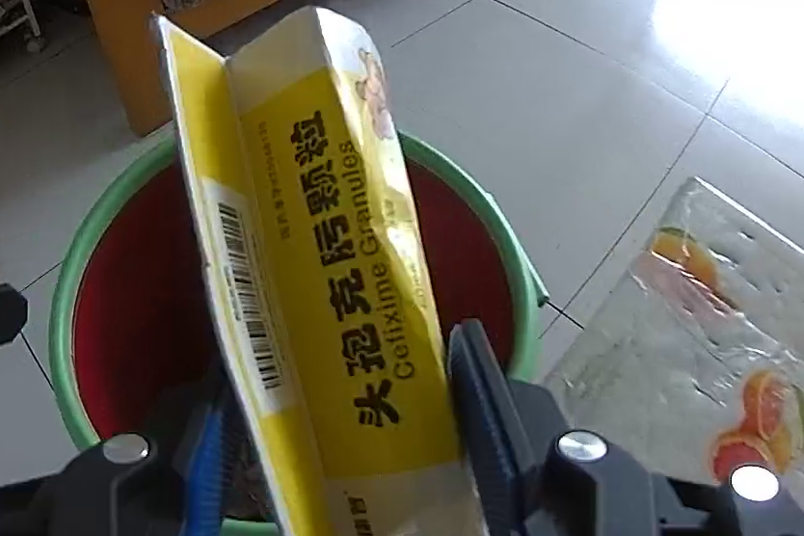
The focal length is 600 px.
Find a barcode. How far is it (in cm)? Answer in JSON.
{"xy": [249, 302], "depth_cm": 10.0}
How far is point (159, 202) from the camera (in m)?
0.335
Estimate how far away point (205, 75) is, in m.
0.113
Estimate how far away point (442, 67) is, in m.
1.146
